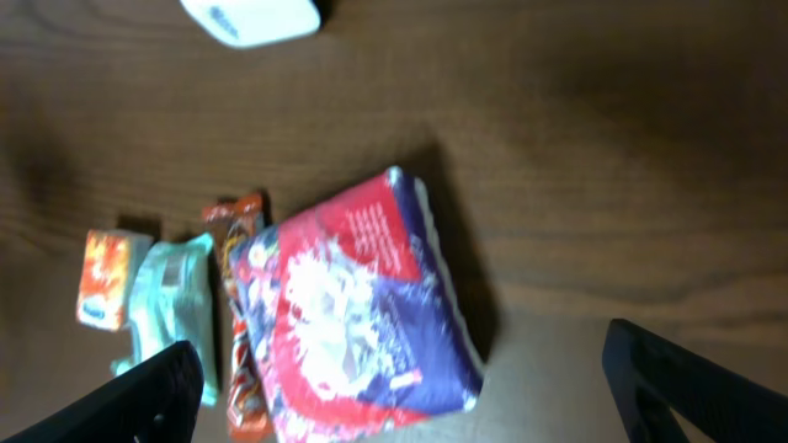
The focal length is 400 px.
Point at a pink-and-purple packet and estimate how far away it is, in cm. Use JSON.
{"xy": [367, 357], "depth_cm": 20.4}
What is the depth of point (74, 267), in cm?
36.7
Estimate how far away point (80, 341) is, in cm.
35.9
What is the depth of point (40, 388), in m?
0.37
